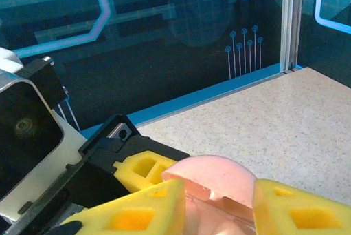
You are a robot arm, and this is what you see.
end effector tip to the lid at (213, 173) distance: 0.9 cm
